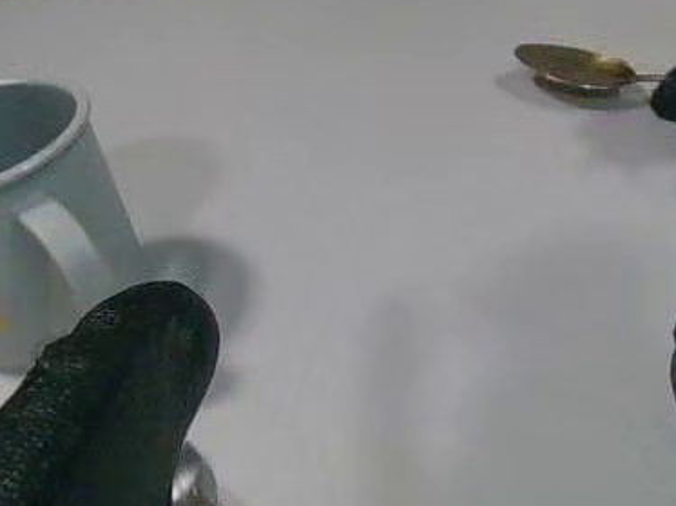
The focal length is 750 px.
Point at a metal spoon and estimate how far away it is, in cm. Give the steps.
Location: (579, 71)
Endpoints: (515, 56), (631, 85)
Span in pixels = √((631 - 515)² + (85 - 56)²) = 120 px
True span ≈ 6.4 cm
Distance = focal length · true span / span in pixels = 750 · 6.4 / 120 = 40.0 cm
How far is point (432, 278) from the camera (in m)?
0.284
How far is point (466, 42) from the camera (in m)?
0.433
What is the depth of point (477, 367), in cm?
24.8
